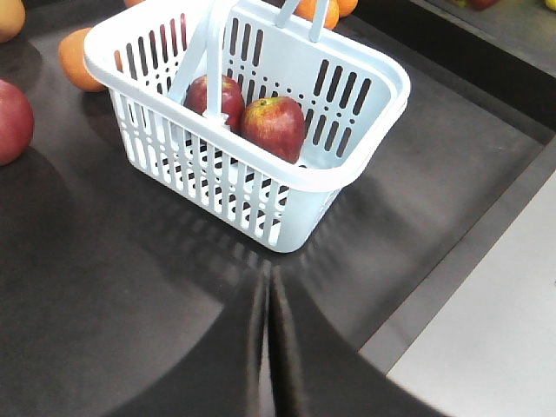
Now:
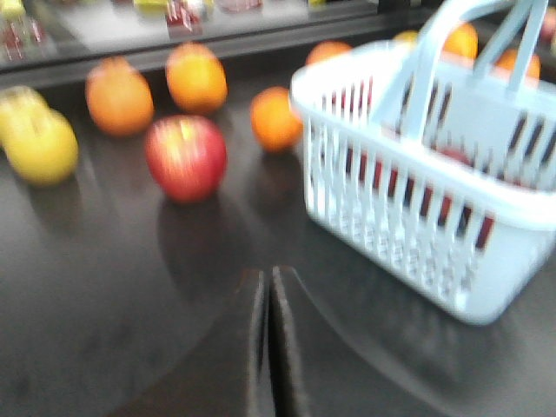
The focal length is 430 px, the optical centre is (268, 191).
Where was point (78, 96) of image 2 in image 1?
out of view
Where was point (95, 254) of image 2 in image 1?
out of view
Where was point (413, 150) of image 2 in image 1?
[216, 126]
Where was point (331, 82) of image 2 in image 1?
[137, 25]
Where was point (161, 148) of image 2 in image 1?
out of view
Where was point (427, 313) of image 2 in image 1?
[249, 249]
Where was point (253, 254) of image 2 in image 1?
[79, 218]
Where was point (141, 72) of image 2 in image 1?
out of view
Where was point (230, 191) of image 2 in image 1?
[45, 144]
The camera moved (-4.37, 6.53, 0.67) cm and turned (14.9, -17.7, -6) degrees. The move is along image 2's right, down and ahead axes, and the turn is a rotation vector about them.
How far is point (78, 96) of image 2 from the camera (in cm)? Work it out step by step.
Match in image 1: out of view, so can't triangulate
Depth ≈ 66.2 cm
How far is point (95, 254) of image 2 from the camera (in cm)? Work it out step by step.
Match in image 1: out of view, so can't triangulate
Depth ≈ 45.0 cm
